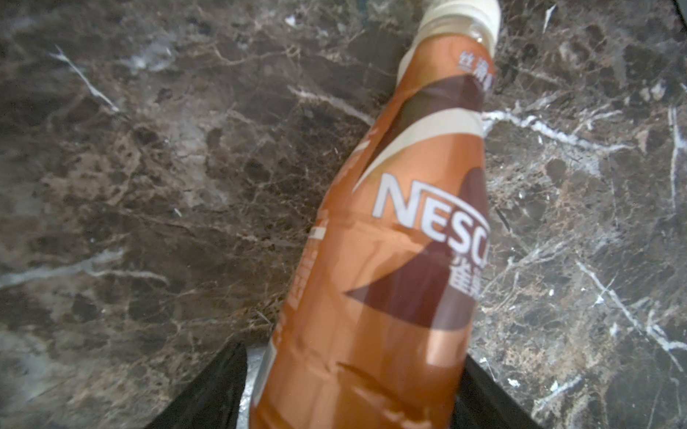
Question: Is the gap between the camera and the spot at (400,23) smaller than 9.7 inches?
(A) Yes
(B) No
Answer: (A)

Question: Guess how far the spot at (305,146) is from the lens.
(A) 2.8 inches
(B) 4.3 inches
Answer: (B)

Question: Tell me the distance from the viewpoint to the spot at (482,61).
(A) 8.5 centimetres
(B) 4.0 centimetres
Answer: (A)

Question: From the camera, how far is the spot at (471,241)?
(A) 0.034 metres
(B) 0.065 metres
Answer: (B)

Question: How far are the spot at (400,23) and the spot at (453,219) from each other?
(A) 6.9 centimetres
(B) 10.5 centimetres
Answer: (B)

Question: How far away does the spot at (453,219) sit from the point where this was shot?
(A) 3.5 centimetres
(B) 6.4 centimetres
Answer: (B)

